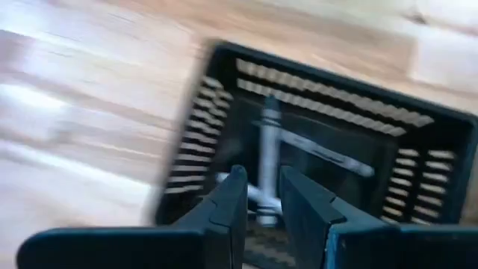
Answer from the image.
**Measure how far the grey-blue crayon at <271, 113> is from the gripper's fingertips. Round it.**
7 centimeters

